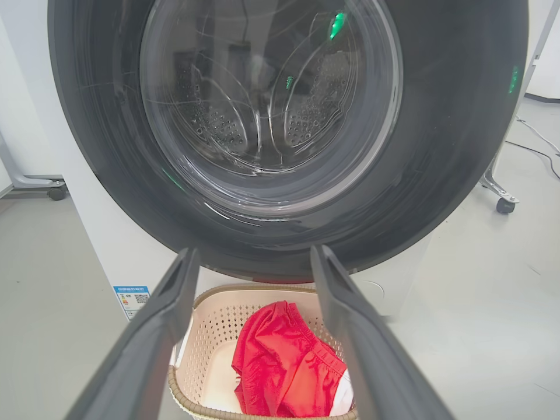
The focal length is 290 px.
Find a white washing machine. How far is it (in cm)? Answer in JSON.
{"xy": [270, 127], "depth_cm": 41.0}
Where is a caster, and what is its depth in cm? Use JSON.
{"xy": [506, 206], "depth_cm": 93.2}
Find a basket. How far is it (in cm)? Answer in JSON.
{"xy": [202, 375], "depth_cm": 47.0}
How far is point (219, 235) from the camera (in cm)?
41.3
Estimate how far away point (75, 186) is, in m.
0.416
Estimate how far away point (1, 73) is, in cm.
79.5
